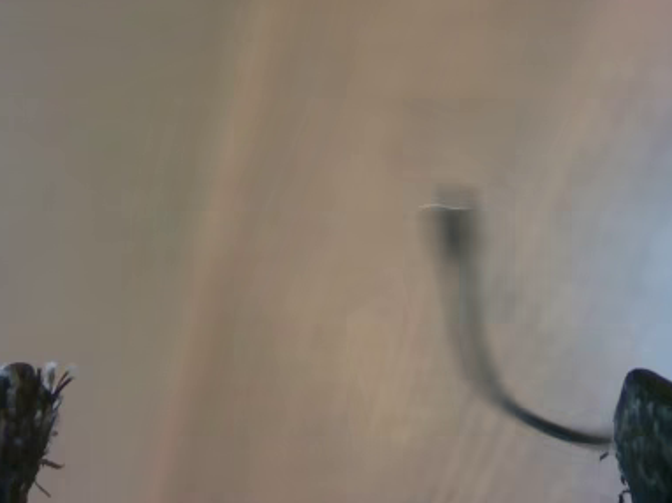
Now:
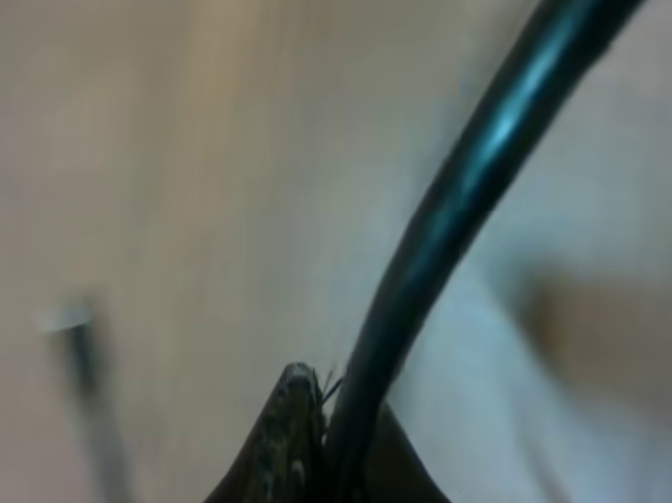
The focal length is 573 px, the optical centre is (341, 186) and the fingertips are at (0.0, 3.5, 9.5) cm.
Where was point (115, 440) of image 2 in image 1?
[475, 296]
